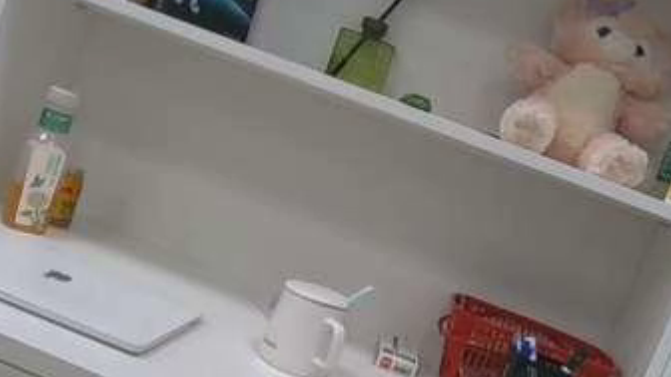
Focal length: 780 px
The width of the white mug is 92 millimetres.
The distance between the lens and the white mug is 881 millimetres.
